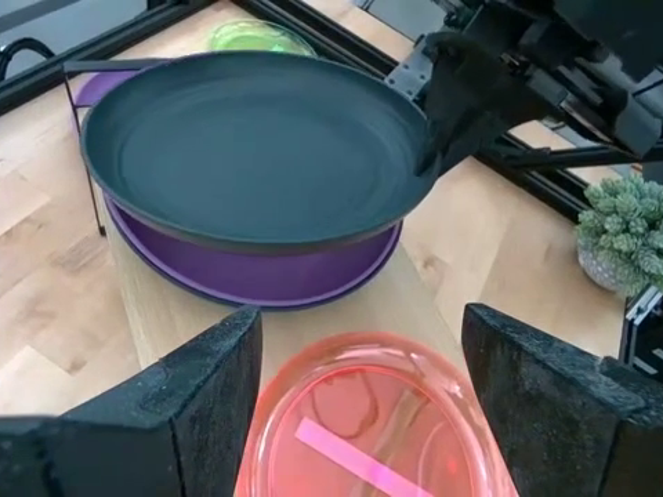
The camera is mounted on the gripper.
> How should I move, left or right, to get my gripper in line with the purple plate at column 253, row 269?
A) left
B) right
A
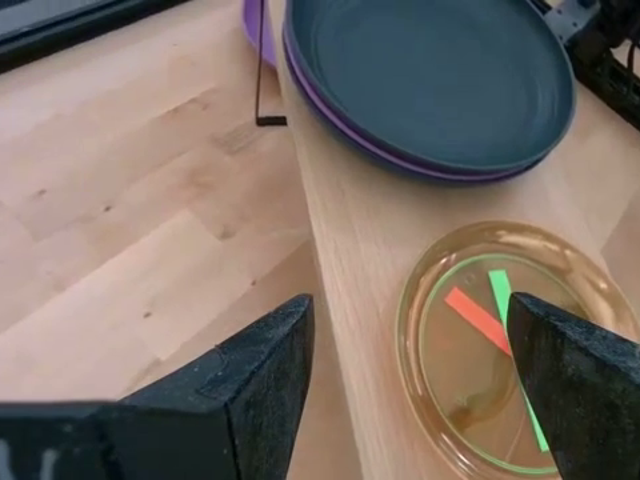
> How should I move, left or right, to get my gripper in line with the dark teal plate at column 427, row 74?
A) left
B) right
B
